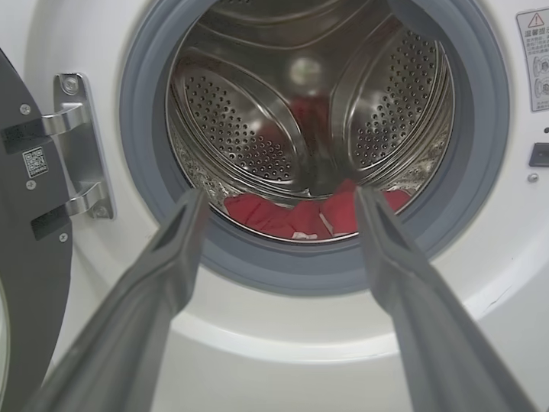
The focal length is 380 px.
What distance is pixel (53, 180) from the camera at? A rough figure will do. Answer: Pixel (53, 180) lies at roughly 0.31m from the camera.
Find which of pixel (227, 280) and pixel (52, 154) lies farther from the camera. Answer: Of pixel (227, 280) and pixel (52, 154), the one with the larger depth is pixel (227, 280).
What is the Euclidean distance between pixel (26, 275) and pixel (227, 280)? A rough figure will do. Answer: The distance of pixel (26, 275) from pixel (227, 280) is about 0.19m.
distance from pixel (52, 154) to pixel (53, 180)? A rough figure will do. Answer: A straight line from pixel (52, 154) to pixel (53, 180) would be 0.02m long.
I need the depth offset of pixel (104, 183) relative to pixel (26, 275), please. A rough figure will do. Answer: The front-to-back separation from pixel (26, 275) back to pixel (104, 183) is 0.06m.
how far apart pixel (104, 183) and pixel (504, 209)
A rough figure will do. Answer: The real-world distance between pixel (104, 183) and pixel (504, 209) is approximately 0.38m.
Pixel (30, 225) is how far from the camera? A rough figure will do. Answer: Pixel (30, 225) appears at a camera distance of 0.30m.
